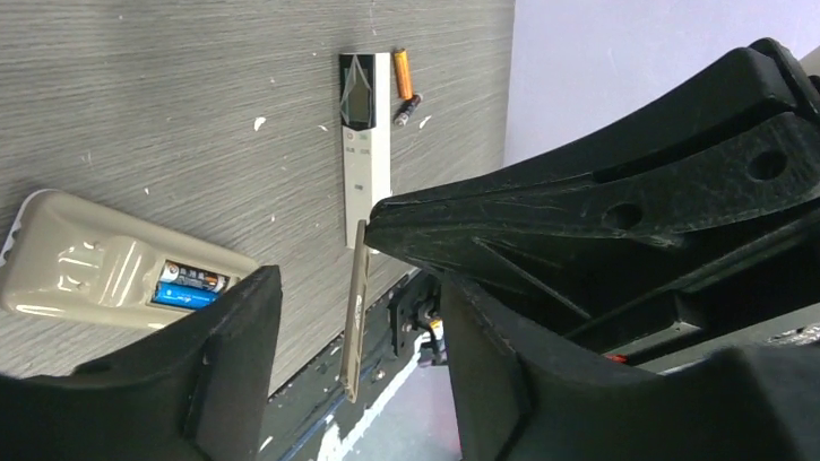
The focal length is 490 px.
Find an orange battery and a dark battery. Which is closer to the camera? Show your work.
Orange battery: pixel (402, 71), depth ≈ 41.6 cm
Dark battery: pixel (179, 275), depth ≈ 23.7 cm
Compare the depths: 23.7 < 41.6
Closer to the camera: dark battery
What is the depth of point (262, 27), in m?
0.282
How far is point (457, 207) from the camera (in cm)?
15.7
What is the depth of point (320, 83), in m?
0.335
